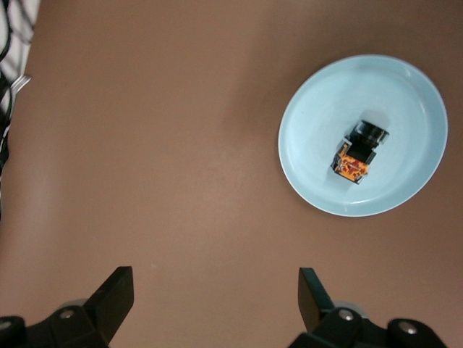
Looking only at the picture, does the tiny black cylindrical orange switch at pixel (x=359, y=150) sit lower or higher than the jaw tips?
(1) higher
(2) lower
1

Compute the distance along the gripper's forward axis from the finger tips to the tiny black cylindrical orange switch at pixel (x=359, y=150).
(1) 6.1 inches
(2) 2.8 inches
1

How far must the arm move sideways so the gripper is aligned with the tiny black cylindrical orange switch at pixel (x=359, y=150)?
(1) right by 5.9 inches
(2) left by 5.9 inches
1

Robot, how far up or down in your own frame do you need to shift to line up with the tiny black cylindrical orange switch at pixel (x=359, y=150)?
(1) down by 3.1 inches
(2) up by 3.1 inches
2

